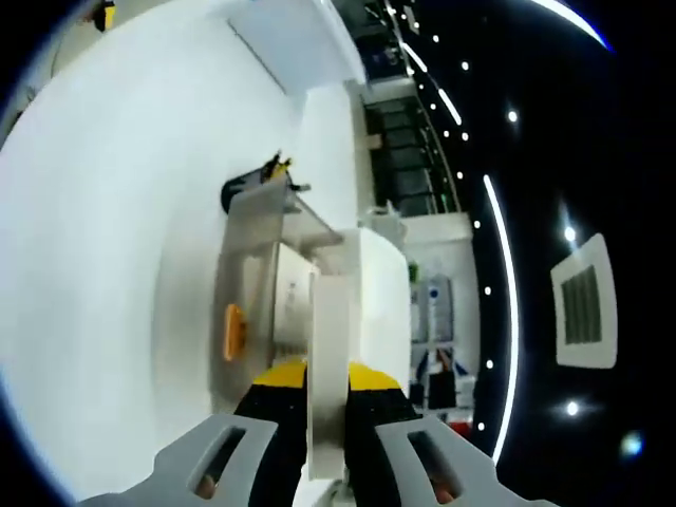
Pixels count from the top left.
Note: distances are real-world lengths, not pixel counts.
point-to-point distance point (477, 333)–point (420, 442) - 543 centimeters
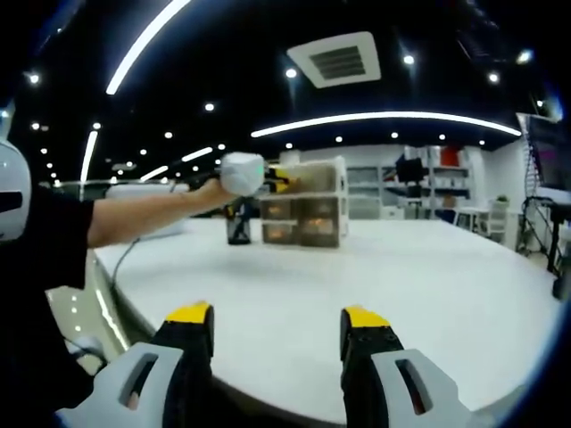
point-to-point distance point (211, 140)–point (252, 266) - 508 centimeters
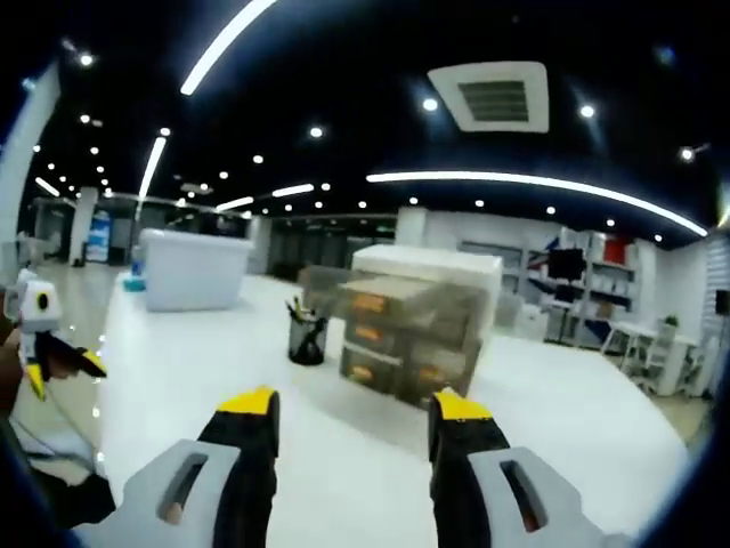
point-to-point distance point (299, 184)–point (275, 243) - 191 centimeters
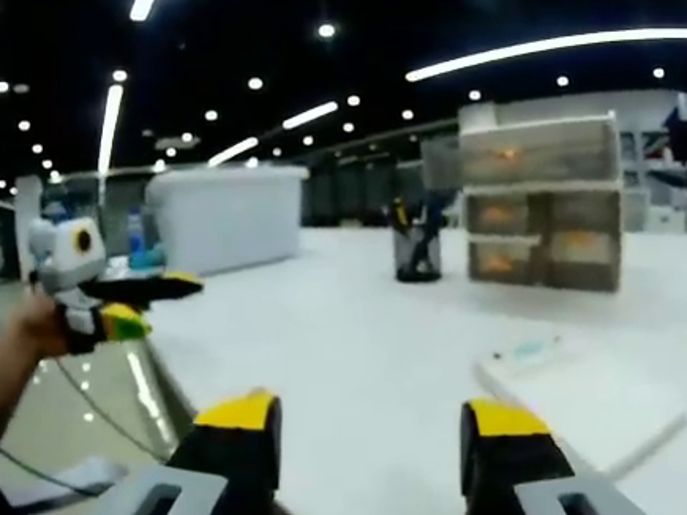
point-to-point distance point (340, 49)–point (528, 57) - 254 centimeters
